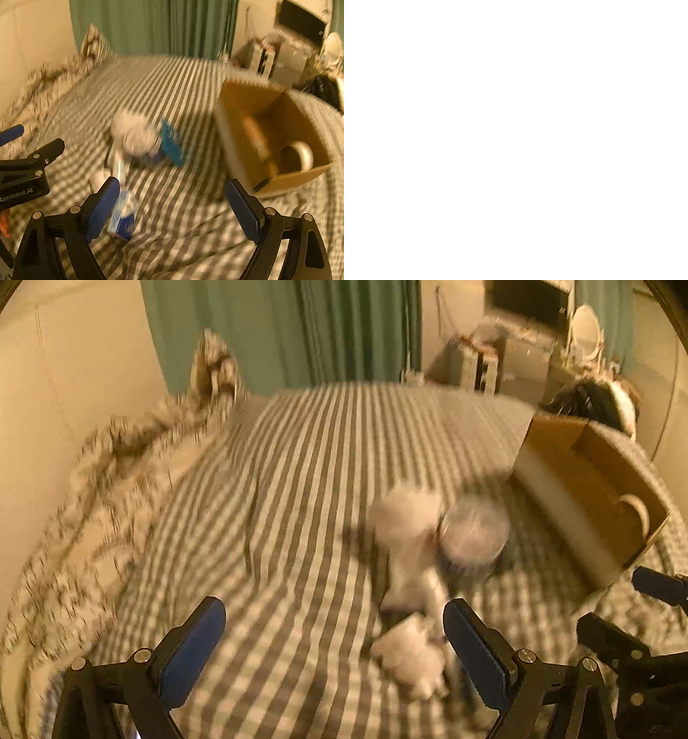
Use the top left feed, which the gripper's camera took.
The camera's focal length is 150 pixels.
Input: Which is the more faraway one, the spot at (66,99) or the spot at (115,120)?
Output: That's the spot at (66,99).
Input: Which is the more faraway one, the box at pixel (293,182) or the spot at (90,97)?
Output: That's the spot at (90,97).
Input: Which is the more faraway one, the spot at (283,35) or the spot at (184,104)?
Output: That's the spot at (283,35).
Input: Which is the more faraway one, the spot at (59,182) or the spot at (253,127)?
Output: That's the spot at (253,127).
